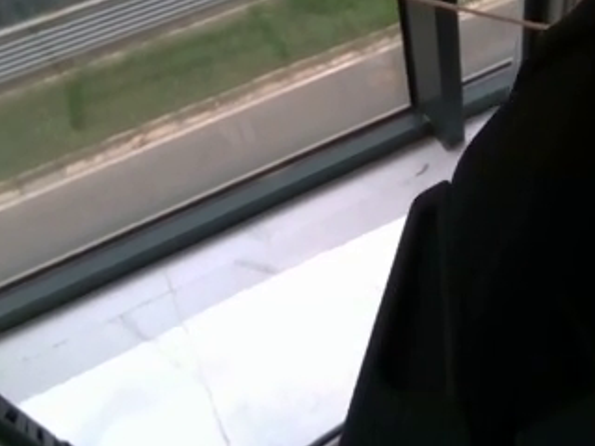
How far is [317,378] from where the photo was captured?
4.107ft

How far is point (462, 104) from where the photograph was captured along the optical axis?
150.9cm

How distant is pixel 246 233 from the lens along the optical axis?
1523 millimetres

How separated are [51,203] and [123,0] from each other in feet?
1.568

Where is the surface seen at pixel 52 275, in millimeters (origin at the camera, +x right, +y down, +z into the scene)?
(-534, 118, 1473)

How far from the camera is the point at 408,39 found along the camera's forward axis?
4.907ft

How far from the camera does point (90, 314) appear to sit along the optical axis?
1459mm

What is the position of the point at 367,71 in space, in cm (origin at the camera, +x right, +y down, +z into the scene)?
(18.5, -39.6, 157.0)

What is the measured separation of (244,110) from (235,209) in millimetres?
240

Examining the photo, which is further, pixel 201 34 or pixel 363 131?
pixel 363 131

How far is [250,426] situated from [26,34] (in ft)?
2.760

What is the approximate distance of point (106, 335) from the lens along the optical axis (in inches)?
55.73

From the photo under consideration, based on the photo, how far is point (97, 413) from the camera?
1305 mm

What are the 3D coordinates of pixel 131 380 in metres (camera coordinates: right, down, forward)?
(-0.334, 0.325, 1.335)

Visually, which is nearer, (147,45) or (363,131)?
(147,45)

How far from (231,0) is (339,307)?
2.277 ft

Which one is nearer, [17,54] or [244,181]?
[17,54]

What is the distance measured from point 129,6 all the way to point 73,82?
189 millimetres

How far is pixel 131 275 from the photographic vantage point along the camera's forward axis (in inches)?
59.27

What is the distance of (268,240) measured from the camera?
149.8cm

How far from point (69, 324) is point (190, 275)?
0.274 metres
